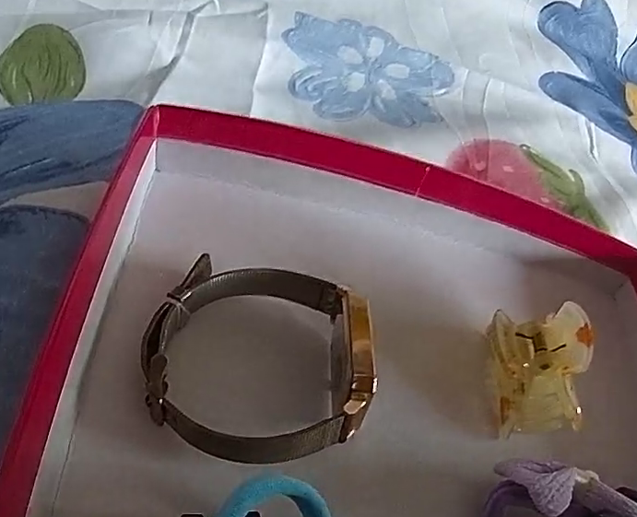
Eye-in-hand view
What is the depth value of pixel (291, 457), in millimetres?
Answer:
132 millimetres.
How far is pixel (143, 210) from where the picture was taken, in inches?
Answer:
7.0 inches.
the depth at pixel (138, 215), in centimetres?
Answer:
17.4 centimetres.
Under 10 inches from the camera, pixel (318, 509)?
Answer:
Yes.
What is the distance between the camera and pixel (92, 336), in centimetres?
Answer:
14.0 centimetres.
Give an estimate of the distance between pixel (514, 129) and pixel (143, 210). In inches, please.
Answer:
10.3 inches.
